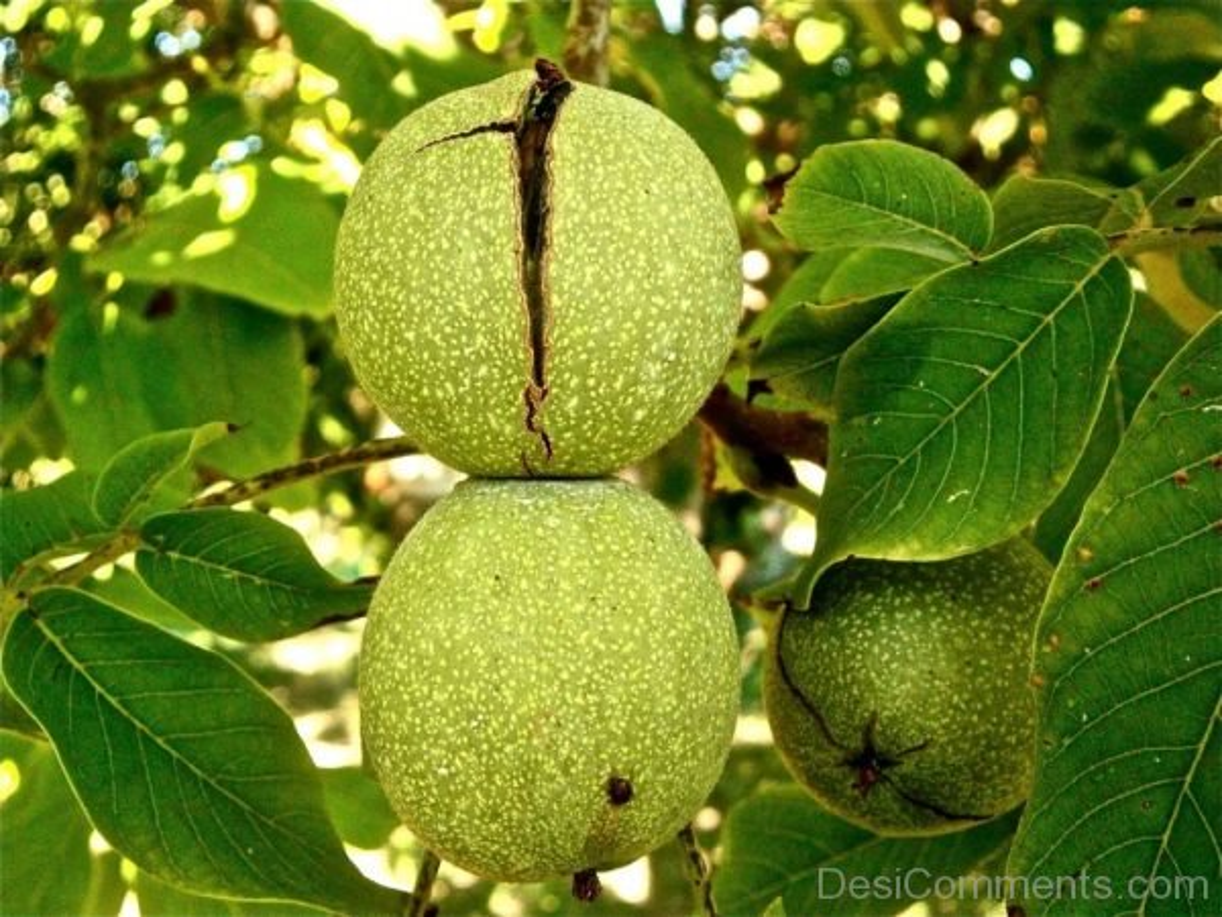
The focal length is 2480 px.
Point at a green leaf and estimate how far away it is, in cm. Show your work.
Pixel: (970, 402)
Edge pixels: (799, 602), (1104, 243)
Span in the image = √((1104 - 799)² + (602 - 243)²) = 471 px
Actual span ≈ 5.7 cm
Distance = focal length × actual span / span in the image = 2480 × 5.7 / 471 = 30.0 cm
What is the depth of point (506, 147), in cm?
28.4
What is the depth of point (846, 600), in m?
0.324
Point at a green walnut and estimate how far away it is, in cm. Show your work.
Pixel: (536, 280)
Edge pixels: (373, 157), (703, 398)
Span in the image = √((703 - 373)² + (398 - 157)²) = 409 px
Actual span ≈ 4.7 cm
Distance = focal length × actual span / span in the image = 2480 × 4.7 / 409 = 28.5 cm
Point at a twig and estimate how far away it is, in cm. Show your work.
Pixel: (306, 471)
Edge pixels: (188, 506), (414, 445)
Span in the image = √((414 - 188)² + (506 - 445)²) = 234 px
Actual span ≈ 3.2 cm
Distance = focal length × actual span / span in the image = 2480 × 3.2 / 234 = 33.9 cm
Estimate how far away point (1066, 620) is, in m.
0.277
